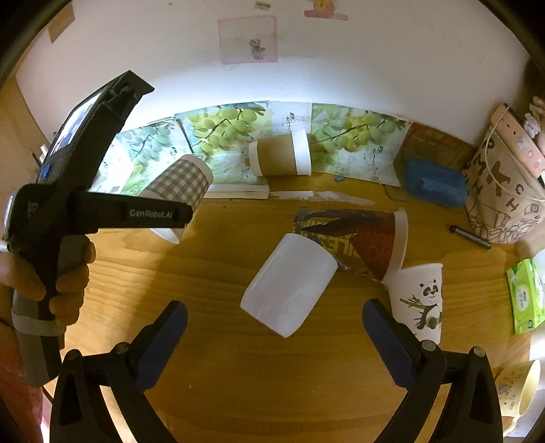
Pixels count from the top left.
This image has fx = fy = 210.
farther from viewpoint point [182, 240] vs point [264, 270] = point [182, 240]
farther from viewpoint point [334, 396] vs point [273, 163] = point [273, 163]
farther from viewpoint point [399, 324] vs point [312, 227] = point [312, 227]
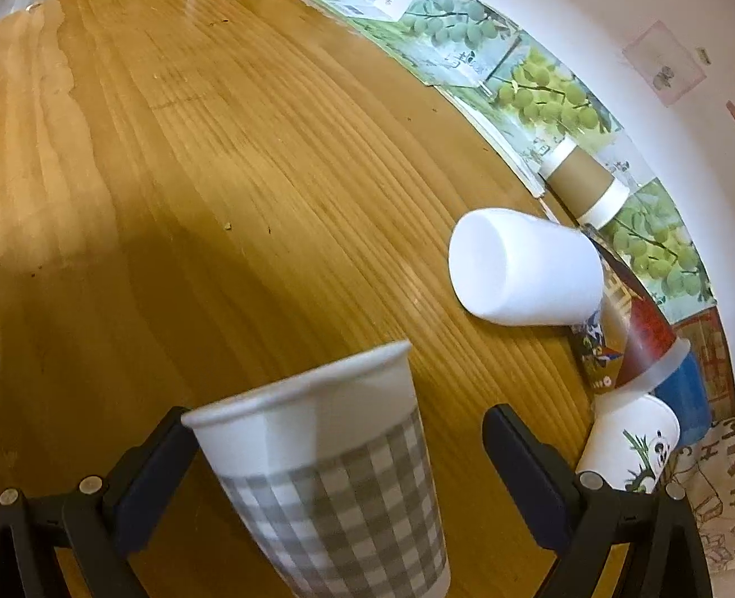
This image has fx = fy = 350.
farther from viewpoint point [536, 252] vs point [345, 196] = point [345, 196]
farther from viewpoint point [162, 196] vs point [59, 401] = point [162, 196]
farther from viewpoint point [210, 535] vs point [360, 425] = point [210, 535]
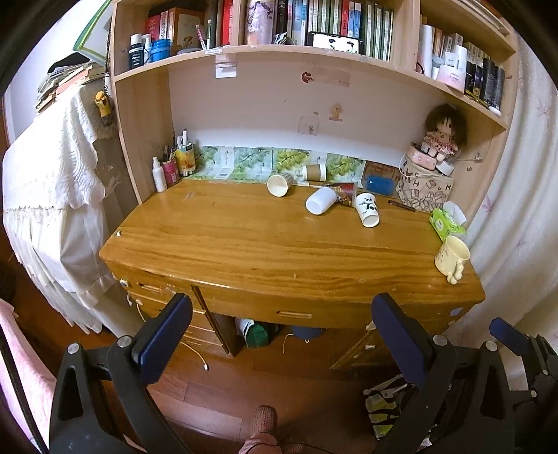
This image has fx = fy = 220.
farther from viewpoint point [215, 334] vs point [316, 241] = point [215, 334]
